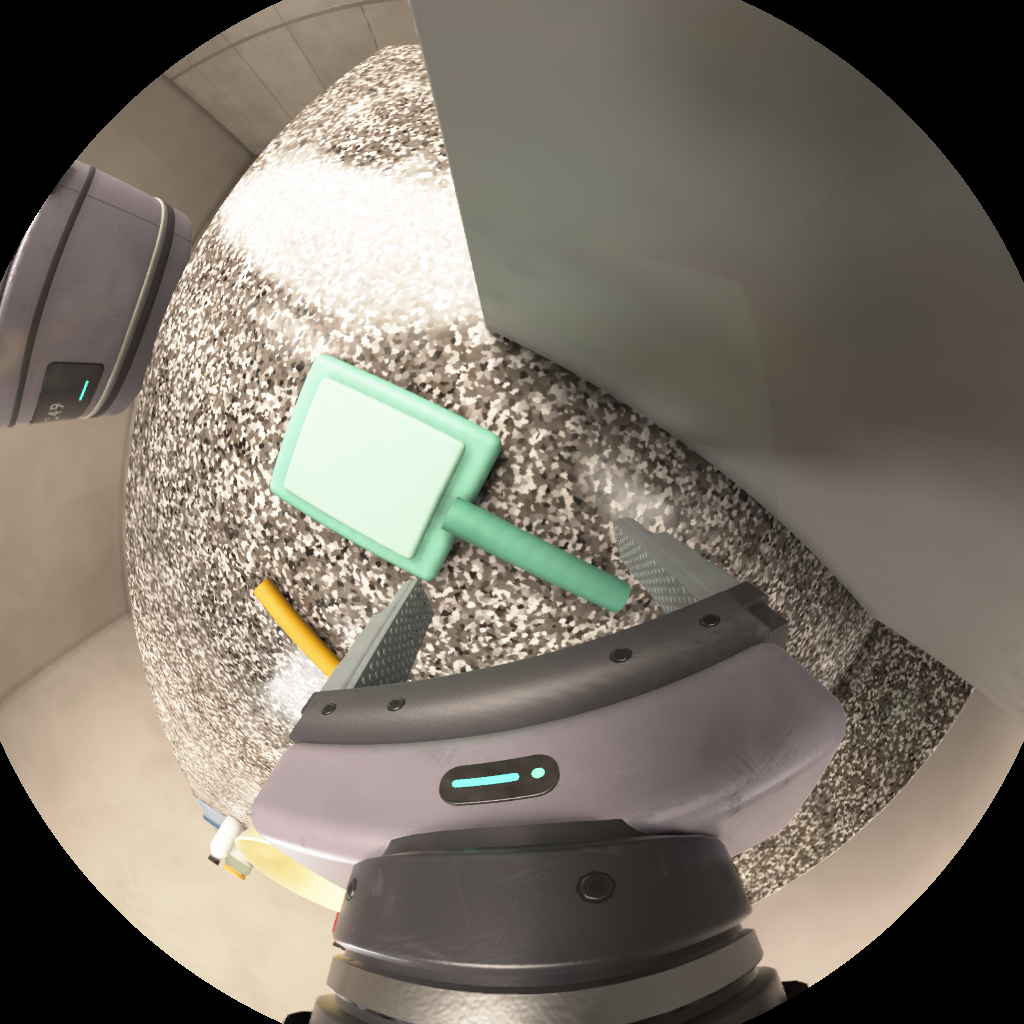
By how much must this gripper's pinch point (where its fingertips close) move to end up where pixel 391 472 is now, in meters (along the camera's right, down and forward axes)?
(-0.074, -0.055, 0.004)

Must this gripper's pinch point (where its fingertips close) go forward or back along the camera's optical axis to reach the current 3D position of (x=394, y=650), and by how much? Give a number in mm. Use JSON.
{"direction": "back", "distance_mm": 54}

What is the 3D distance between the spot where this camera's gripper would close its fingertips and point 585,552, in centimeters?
6.0

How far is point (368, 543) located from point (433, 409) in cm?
9.4

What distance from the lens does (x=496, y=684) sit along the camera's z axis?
6.5cm

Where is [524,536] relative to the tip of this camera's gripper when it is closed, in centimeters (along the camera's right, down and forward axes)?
(0.3, -1.8, 0.9)

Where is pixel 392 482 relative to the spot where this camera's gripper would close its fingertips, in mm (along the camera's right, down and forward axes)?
(-74, -49, 6)

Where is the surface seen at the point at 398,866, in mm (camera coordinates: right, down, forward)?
(-13, 41, 22)

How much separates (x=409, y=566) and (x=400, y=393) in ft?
0.351

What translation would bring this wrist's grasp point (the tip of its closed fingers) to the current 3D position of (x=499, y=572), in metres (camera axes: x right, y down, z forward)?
(-0.013, 0.009, 0.042)

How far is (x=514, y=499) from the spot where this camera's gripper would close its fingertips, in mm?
51

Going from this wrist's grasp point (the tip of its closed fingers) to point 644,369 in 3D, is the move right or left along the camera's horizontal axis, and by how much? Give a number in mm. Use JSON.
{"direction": "right", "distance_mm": 53}

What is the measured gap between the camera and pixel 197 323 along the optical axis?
0.175 metres

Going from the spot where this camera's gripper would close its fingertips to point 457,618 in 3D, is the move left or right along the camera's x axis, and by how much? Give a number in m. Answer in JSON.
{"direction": "left", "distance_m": 0.043}

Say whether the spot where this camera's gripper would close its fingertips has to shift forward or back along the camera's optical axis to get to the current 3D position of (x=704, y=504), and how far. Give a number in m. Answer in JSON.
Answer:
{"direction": "forward", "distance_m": 0.033}

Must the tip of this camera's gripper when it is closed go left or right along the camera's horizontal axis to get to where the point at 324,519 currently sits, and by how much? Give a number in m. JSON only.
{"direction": "left", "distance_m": 0.128}

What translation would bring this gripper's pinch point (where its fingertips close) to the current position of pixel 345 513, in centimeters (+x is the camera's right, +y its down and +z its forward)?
(-10.7, -3.1, 0.9)

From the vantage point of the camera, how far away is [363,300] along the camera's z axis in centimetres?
18.3

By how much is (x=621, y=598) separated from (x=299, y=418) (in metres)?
0.235

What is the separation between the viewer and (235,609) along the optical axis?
234 millimetres
